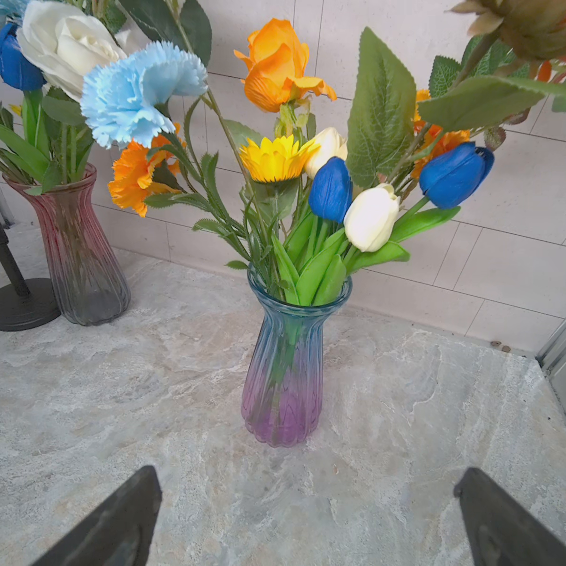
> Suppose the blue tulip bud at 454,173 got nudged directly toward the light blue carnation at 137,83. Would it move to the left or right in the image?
Left
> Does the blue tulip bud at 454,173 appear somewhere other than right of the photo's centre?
No
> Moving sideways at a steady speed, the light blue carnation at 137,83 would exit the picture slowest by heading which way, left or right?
Right
